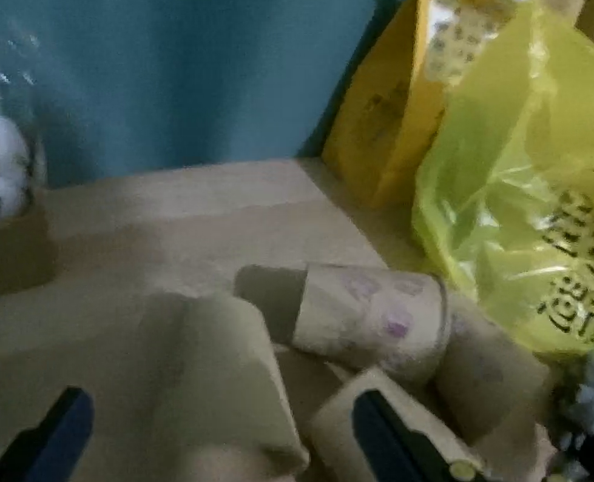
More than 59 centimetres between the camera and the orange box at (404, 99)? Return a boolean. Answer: False
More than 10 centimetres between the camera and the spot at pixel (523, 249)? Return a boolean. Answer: True
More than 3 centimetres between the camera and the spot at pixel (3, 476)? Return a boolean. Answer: True
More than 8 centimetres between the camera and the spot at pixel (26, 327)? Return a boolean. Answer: True
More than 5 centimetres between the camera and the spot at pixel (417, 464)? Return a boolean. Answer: True
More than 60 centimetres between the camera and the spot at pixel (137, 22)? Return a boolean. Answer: False
